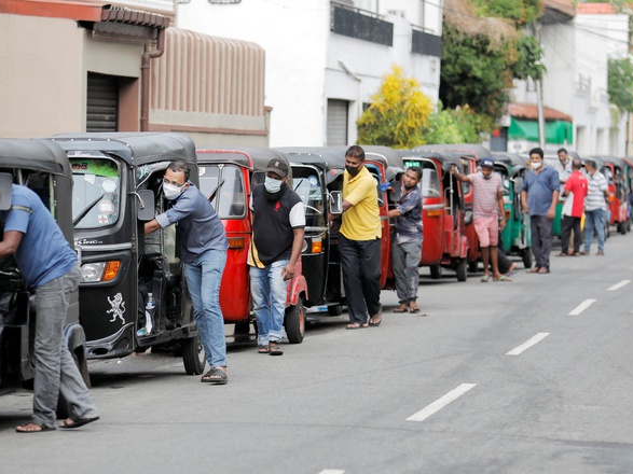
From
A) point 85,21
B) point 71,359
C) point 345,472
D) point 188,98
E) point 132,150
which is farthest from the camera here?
point 188,98

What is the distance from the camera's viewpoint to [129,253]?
11936 mm

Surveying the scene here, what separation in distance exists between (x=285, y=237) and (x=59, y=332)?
4.48 meters

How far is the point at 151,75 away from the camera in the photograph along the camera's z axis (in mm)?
24977

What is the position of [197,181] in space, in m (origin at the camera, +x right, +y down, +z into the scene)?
(-1.11, -0.52, 13.46)

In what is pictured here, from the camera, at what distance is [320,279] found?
1620cm

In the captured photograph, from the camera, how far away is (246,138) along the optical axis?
29.1 m

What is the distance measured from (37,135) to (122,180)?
9.86 meters

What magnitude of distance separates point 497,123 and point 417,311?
29.2 metres

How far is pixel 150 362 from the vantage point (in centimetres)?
1421

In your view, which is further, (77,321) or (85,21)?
(85,21)

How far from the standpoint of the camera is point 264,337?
1422cm

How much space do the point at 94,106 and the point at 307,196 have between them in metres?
7.84

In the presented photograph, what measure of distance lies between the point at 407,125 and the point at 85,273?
23.2m

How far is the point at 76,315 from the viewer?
34.2 feet

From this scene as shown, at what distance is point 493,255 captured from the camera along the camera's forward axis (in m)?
23.2

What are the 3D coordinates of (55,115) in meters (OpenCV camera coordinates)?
(-3.93, -1.83, 21.62)

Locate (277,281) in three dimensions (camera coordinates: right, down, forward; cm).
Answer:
(-38, 44, 1399)

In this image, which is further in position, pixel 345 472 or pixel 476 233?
pixel 476 233

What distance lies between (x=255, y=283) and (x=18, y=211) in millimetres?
4947

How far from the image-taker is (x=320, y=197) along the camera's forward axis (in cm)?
1641

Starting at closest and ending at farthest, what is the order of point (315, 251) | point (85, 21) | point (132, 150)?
point (132, 150) < point (315, 251) < point (85, 21)

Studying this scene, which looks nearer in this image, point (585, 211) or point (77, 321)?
point (77, 321)
